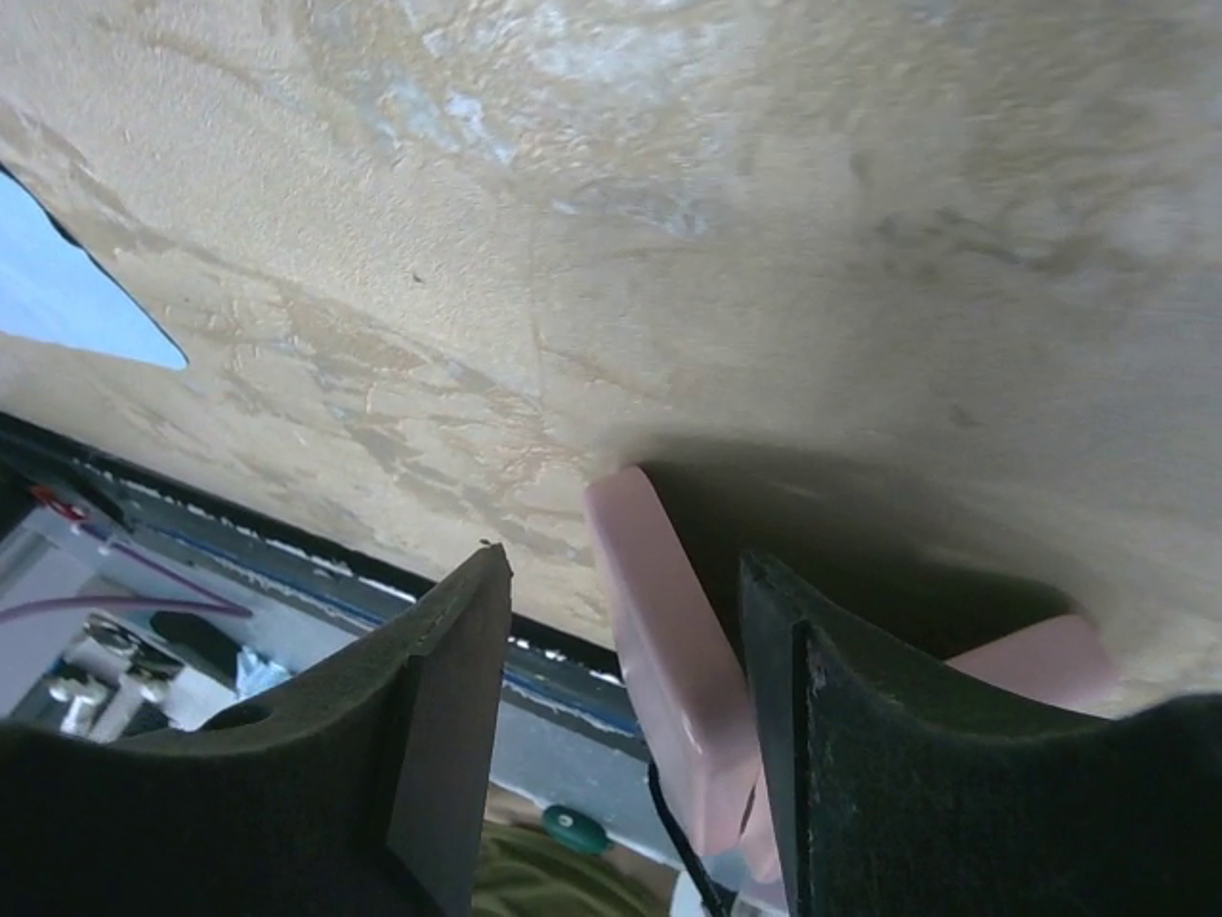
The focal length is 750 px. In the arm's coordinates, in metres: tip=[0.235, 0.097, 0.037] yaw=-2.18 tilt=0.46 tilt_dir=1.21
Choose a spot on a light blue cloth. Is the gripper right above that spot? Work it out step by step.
Light blue cloth: at (58, 297)
Going straight down, the gripper lands at: (672, 445)
Offset right in the image: about -0.220 m
Offset up in the image: about -0.043 m (measured parallel to the ground, though from here the point appears above the landing spot)
Image right, in the arm's axes = (cos(yaw), sin(yaw)) = (cos(-2.18), sin(-2.18)) = (-0.572, -0.820)
Image up, in the arm's axes = (-sin(yaw), cos(yaw)) = (0.820, -0.572)
Move = offset right * image right + offset up * image up = -0.220 * (-0.572, -0.820) + (-0.043) * (0.820, -0.572) = (0.091, 0.205) m
New position = tip + move = (0.235, 0.097) + (0.091, 0.205) = (0.326, 0.302) m
Distance to move = sqrt(0.091^2 + 0.205^2) = 0.224 m
Lined up (within 0.02 m)? 0.224 >= 0.02, so no
